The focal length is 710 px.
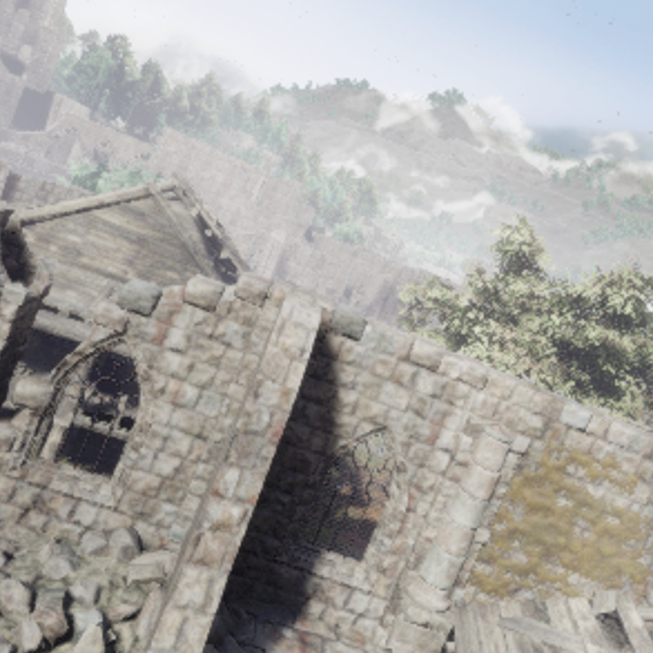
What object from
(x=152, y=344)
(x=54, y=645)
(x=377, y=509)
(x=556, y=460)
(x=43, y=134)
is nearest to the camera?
(x=54, y=645)

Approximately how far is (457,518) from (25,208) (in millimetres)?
15304

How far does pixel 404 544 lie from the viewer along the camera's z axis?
15.0 m

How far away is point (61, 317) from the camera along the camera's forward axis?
19.8m

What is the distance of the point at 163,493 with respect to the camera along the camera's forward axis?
1449 centimetres

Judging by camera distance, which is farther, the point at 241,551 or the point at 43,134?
the point at 43,134

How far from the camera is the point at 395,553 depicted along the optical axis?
14992 mm

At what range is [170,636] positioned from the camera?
10749mm

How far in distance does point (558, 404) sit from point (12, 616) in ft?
34.0

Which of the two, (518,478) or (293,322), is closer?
(293,322)

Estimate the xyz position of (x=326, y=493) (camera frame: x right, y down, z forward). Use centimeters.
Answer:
(12, 605, 2690)

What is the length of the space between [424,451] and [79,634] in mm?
6794

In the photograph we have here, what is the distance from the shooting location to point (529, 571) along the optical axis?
15215 mm

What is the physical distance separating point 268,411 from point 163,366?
3.30 meters

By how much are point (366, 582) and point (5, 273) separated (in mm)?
9284

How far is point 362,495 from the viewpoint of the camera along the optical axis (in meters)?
28.0

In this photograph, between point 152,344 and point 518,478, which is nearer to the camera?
point 152,344

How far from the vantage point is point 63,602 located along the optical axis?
12272 millimetres

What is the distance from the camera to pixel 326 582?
592 inches

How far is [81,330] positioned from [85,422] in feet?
8.27

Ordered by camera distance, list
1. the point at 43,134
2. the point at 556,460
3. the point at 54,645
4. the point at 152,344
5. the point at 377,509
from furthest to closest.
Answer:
the point at 43,134 > the point at 377,509 > the point at 556,460 > the point at 152,344 > the point at 54,645

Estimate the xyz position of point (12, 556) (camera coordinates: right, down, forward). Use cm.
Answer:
(-548, 399, 1351)

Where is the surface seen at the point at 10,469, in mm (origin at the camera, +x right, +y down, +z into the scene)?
(-5859, 2609, 14190)
